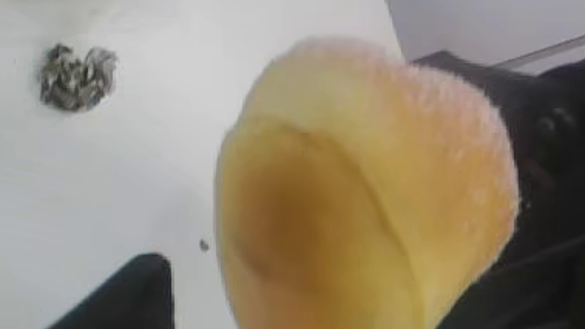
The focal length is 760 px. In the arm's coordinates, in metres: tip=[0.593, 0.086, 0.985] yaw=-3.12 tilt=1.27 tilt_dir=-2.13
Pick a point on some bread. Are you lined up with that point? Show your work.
Bread: pixel (368, 178)
Spot straight below the gripper: left of the picture
Error right in the picture ≈ 0.002 m
Error up in the picture ≈ 0.024 m
Picture right, in the arm's axes = (cos(yaw), sin(yaw)) = (cos(-3.12), sin(-3.12)) = (-1.000, -0.022)
Picture up, in the arm's axes = (-sin(yaw), cos(yaw)) = (0.022, -1.000)
Move = error right × picture right + error up × picture up = 0.002 × (-1.000, -0.022) + 0.024 × (0.022, -1.000) = (-0.001, -0.024) m
New position = tip + move = (0.593, 0.086) + (-0.001, -0.024) = (0.592, 0.062) m
Length of the move = √((-0.001)² + (-0.024)²) = 0.024 m
Lined up (within 0.02 m)? 0.024 ≥ 0.02, so no
